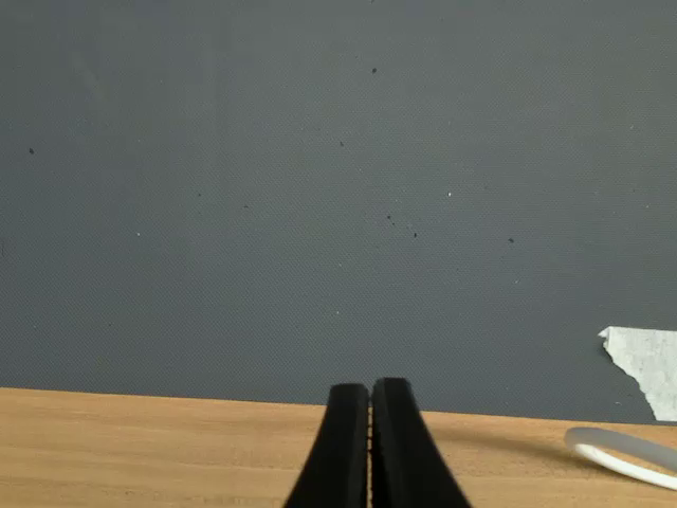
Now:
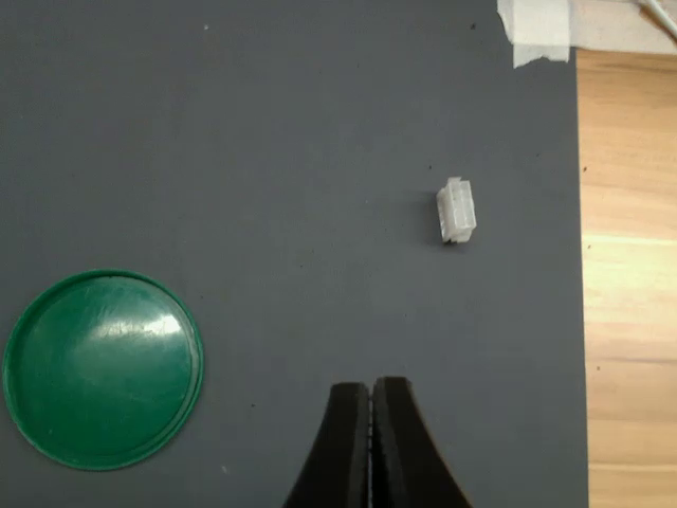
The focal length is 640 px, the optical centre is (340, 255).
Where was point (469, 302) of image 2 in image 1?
out of view
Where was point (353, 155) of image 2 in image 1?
out of view
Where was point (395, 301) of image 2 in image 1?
out of view
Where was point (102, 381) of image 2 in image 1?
out of view
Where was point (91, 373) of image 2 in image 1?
out of view
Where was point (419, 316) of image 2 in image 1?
out of view
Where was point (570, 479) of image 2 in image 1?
out of view
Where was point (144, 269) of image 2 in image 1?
out of view
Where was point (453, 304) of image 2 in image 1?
out of view
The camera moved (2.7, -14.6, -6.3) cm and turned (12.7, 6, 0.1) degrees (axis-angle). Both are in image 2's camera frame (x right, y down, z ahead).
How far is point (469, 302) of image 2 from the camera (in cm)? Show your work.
In image 1: out of view, so can't triangulate
Estimated depth ~ 30.9 cm
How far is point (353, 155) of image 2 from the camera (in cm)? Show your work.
In image 1: out of view, so can't triangulate
Estimated depth ~ 32.1 cm
